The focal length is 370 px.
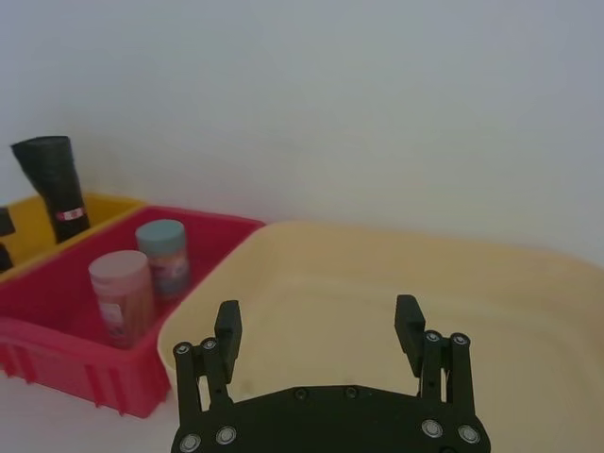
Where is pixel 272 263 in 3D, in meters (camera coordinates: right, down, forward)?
(-0.037, 0.044, 0.436)

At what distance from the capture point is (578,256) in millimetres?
367

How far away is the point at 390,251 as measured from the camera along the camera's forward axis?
1.343ft

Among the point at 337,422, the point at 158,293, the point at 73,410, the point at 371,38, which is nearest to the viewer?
the point at 337,422

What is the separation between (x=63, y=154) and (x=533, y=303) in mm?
541

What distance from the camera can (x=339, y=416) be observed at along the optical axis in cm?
10.4

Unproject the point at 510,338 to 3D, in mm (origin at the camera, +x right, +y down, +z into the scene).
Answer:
(196, 107, 350)

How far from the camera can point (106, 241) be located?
0.429m

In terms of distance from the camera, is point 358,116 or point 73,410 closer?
point 73,410

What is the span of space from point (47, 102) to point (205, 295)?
1.322 feet

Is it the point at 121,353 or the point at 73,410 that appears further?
the point at 73,410

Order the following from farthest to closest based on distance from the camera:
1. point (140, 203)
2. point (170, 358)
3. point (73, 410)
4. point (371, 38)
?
point (140, 203), point (371, 38), point (73, 410), point (170, 358)

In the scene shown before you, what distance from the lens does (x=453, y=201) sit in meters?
0.385

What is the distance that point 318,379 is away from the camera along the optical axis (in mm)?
319

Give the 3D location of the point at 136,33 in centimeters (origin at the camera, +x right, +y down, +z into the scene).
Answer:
(-19.4, -22.4, 42.6)

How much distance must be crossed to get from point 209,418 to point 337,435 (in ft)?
0.119

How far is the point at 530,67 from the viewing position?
306 mm

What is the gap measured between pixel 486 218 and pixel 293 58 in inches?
10.11

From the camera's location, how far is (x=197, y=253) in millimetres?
490

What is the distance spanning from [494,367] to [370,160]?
0.747 ft

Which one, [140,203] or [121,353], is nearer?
[121,353]

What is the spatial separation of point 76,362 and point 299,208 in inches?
10.81

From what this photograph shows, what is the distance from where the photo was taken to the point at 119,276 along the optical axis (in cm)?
31.9
